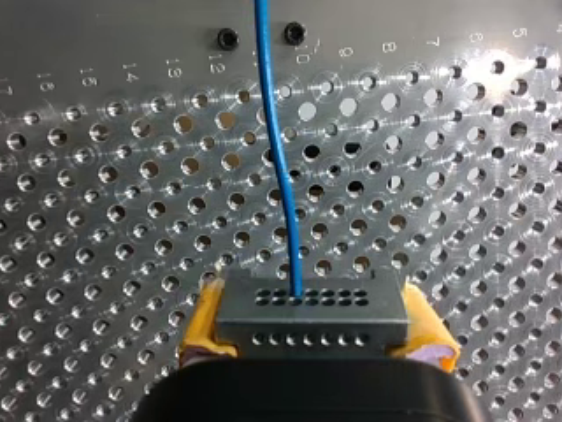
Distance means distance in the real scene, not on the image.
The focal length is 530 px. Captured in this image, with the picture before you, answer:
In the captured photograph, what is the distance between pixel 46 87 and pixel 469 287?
232 mm

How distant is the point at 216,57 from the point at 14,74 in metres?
0.094

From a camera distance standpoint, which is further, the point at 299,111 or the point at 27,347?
the point at 27,347

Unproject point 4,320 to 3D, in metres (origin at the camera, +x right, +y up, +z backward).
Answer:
(-0.146, -0.058, -0.286)

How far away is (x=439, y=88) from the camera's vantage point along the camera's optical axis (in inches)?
9.84

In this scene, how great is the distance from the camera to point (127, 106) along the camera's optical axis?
25.5 centimetres

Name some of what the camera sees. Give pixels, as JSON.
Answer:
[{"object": "blue cable", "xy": [276, 150]}, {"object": "connector", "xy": [313, 312]}]

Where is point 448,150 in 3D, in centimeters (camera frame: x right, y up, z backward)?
(8.2, 3.0, -25.7)

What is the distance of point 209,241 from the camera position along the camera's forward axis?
27.5cm

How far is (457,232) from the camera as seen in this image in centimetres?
27.2

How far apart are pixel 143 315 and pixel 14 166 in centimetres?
9.7

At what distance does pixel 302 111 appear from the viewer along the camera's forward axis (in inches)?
9.99

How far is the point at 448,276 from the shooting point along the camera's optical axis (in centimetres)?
27.4

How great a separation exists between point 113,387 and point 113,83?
16.2cm

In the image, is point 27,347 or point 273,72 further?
point 27,347

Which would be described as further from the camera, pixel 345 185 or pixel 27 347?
pixel 27 347

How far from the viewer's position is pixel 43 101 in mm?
255

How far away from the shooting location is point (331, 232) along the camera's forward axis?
269 millimetres
